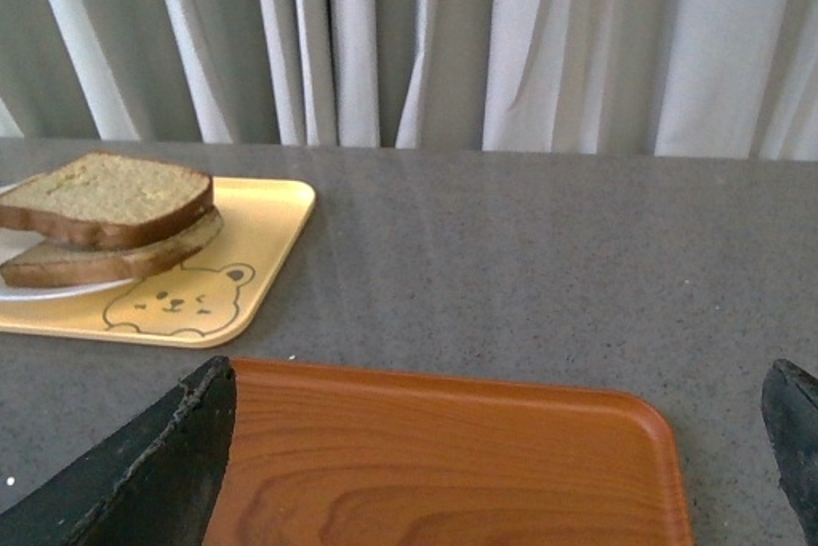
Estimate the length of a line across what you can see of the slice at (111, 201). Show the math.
Actual span ≈ 15.4 cm
Endpoints: (17, 185), (197, 217)
Apparent span = sqrt((197 - 17)^2 + (217 - 185)^2) = 183 px
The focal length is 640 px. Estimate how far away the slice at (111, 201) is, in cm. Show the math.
Distance from the camera = focal length * actual span / apparent span = 640 * 15.4 / 183 = 53.9 cm
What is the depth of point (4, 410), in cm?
41.6
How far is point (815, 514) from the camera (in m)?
0.086
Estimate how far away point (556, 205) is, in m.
0.602
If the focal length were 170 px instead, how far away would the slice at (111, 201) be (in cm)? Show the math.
Distance from the camera = focal length * actual span / apparent span = 170 * 15.4 / 183 = 14.3 cm
